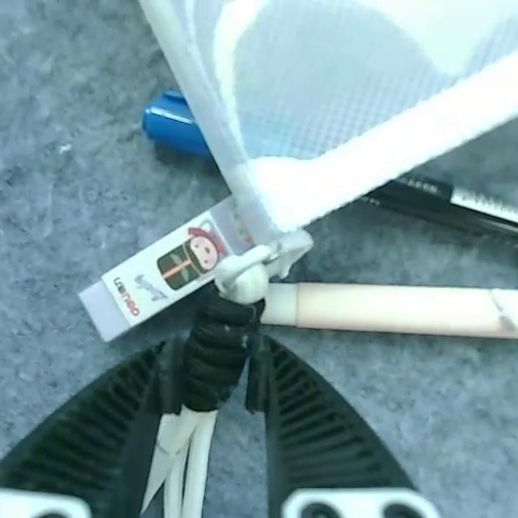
### If sunlight bounced off a mirror at the cream pen at pixel (396, 311) and landed on the blue pen at pixel (174, 120), which way in the frame would the reflected light travel, left or right?
left

### If the robot grabbed the cream pen at pixel (396, 311) when it meant to grab the white eraser, did it err to the right or left?
right

### Would the blue pen at pixel (174, 120) have to shift left in the image to move horizontally toward the black pen at pixel (462, 205)?
no

### Suppose the black pen at pixel (462, 205) is rotated so it points at the white eraser. Does it then point right or left in the camera's view?
left

